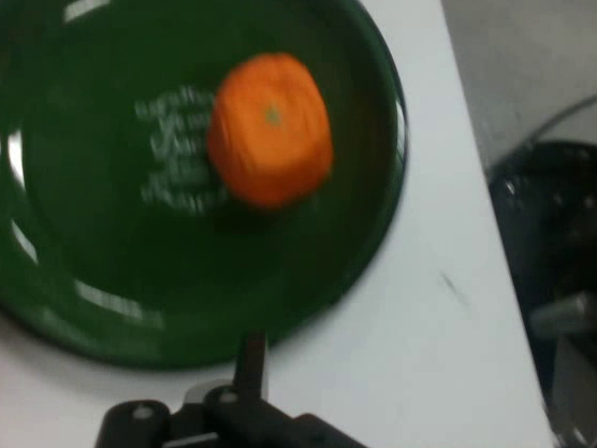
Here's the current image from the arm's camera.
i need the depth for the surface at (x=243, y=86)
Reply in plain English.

It's roughly 0.309 m from the lens.

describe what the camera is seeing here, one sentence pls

An orange sits on a dark green plate with white writing, on a white table, with part of a black gripper visible at the bottom.

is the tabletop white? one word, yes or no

Yes

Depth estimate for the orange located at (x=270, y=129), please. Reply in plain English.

Maybe 0.304 m.

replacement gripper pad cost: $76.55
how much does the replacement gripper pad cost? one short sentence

The replacement gripper pad costs $76.55.

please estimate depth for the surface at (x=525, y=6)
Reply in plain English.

The camera is 1.237 m from the surface at (x=525, y=6).

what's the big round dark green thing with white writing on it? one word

Plate

